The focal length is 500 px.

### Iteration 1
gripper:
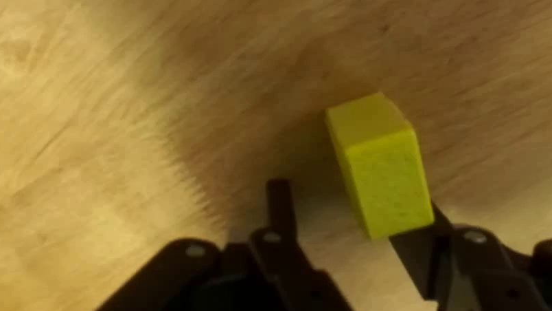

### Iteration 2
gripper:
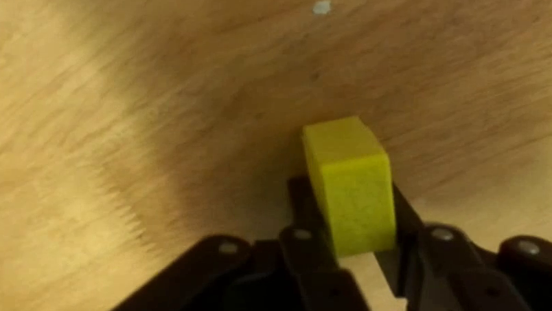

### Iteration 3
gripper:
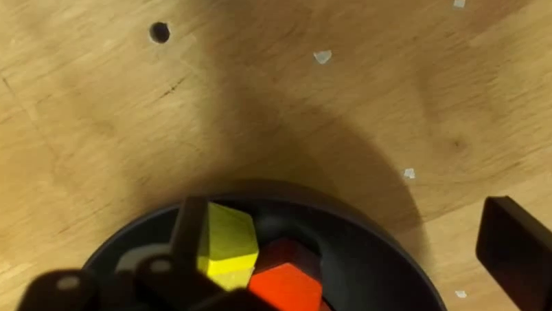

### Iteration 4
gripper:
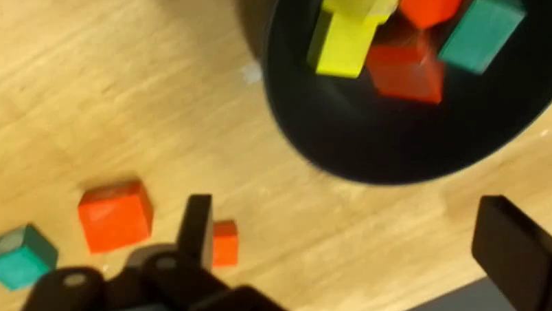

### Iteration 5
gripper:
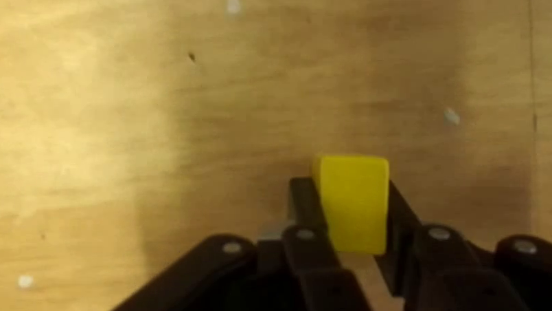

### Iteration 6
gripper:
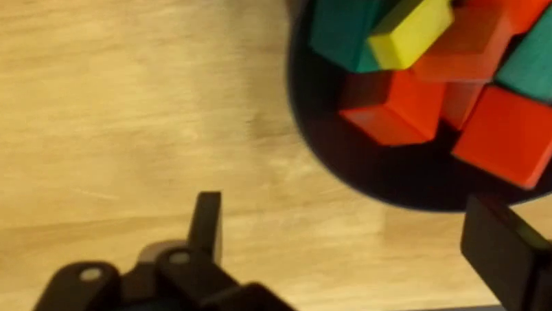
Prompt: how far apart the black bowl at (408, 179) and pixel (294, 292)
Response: About 196 mm

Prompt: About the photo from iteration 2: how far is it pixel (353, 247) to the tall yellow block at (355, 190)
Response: About 17 mm

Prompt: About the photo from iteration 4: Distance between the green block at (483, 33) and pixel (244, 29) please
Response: About 130 mm

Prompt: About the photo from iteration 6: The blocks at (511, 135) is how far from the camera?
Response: About 238 mm

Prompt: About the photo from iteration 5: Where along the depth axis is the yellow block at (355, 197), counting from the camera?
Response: About 149 mm

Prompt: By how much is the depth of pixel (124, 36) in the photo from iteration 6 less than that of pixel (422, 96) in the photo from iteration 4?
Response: 45 mm

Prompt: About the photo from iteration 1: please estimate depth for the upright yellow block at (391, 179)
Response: About 128 mm

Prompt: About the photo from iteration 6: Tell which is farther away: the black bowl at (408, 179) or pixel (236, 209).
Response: Pixel (236, 209)

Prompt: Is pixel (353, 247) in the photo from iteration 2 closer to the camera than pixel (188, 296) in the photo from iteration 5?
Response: No

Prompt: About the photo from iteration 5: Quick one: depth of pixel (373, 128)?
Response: About 173 mm

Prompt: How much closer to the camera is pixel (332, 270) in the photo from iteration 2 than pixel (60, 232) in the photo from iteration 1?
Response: 68 mm

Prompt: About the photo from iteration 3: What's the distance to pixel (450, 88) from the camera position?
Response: About 239 mm

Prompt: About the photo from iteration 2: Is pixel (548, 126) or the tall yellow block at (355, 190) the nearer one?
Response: The tall yellow block at (355, 190)

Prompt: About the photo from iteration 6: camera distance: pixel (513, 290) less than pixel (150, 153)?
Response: Yes

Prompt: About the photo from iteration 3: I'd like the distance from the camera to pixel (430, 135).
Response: About 247 mm

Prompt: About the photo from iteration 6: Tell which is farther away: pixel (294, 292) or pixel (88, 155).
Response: Pixel (294, 292)

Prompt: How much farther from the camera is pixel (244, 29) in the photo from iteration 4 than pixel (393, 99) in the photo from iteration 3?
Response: 50 mm

